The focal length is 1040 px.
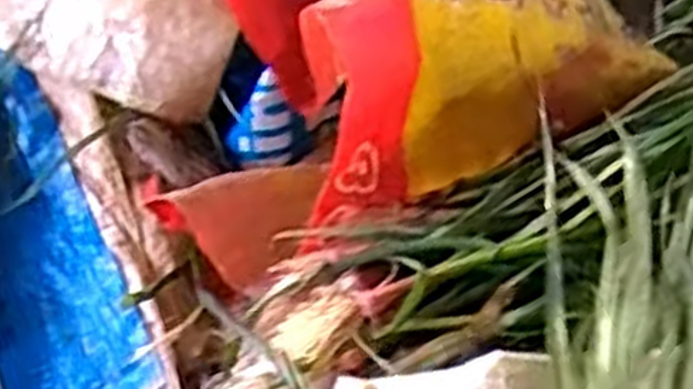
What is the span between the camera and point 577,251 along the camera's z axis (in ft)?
2.264

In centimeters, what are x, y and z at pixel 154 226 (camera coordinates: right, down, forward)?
(-15.7, 2.6, 85.4)

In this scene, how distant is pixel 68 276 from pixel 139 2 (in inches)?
9.72

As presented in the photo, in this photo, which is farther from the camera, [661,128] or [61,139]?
[61,139]

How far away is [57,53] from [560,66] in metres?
0.462

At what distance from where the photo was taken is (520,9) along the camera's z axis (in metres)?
0.884

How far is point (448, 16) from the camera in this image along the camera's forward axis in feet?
2.735

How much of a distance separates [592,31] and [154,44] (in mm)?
390

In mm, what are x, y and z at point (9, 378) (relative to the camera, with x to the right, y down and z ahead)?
(-273, 149, 848)

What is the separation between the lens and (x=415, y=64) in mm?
792

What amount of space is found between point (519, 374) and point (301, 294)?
0.608 ft

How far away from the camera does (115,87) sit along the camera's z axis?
0.921 meters

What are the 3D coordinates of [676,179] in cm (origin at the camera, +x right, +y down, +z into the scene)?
(22.7, -1.0, 71.9)

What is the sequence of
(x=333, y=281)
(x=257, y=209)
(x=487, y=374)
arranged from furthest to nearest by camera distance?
1. (x=257, y=209)
2. (x=333, y=281)
3. (x=487, y=374)

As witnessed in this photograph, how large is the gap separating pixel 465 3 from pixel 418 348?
0.313 m

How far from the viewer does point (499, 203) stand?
0.739 metres

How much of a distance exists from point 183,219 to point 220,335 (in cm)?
9.0

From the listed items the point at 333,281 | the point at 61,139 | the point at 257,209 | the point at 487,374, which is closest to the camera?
the point at 487,374

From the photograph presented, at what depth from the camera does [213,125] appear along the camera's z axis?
3.007 feet

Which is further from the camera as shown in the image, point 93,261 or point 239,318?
point 93,261

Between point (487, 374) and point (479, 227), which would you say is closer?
point (487, 374)

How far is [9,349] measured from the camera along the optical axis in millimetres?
862

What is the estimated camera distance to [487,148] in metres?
0.845
